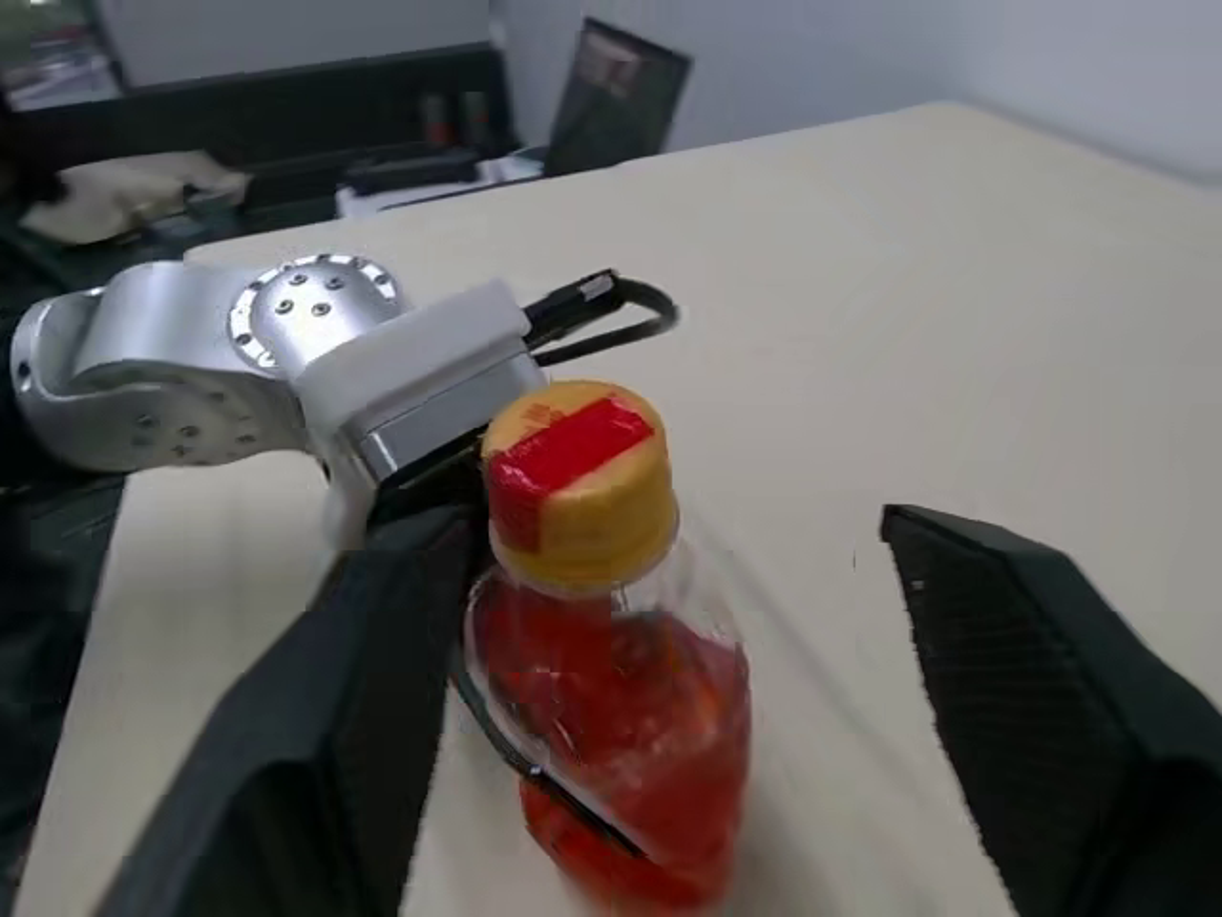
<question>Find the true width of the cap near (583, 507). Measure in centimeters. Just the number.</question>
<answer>2.8</answer>
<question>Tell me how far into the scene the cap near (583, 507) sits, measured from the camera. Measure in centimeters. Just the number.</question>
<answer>11.2</answer>
